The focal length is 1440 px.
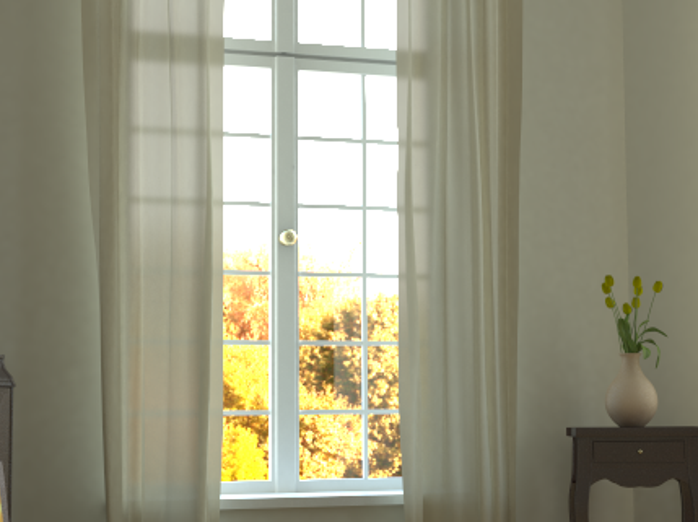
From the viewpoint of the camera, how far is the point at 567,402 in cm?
600

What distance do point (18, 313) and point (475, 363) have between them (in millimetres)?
1766

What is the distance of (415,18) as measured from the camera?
587 centimetres

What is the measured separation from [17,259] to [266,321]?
1084 mm

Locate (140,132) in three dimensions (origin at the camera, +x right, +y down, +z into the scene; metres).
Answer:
(-0.79, -0.49, 5.51)

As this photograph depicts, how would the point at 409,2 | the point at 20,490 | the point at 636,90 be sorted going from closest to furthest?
the point at 20,490, the point at 409,2, the point at 636,90

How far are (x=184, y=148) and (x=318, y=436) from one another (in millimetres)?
1365

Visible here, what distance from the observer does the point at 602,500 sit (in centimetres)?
600

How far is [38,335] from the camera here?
5469 mm

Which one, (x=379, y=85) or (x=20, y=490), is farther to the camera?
(x=379, y=85)

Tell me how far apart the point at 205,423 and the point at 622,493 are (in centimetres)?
186

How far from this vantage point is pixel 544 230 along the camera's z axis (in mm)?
6056

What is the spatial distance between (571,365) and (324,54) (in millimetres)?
1691

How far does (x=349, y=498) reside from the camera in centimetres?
566

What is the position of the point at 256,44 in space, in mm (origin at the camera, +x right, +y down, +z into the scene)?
(-389, -912, 6123)

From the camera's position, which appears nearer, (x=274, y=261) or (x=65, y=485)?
(x=65, y=485)

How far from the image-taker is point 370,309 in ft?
20.2

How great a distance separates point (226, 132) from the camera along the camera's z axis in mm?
6060

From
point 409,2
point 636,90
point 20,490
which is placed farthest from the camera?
point 636,90

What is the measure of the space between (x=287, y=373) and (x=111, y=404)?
36.7 inches

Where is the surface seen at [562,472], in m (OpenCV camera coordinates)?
(0.89, 0.88, 5.96)

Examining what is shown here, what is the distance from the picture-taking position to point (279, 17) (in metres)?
6.14

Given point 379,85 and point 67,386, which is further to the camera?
point 379,85
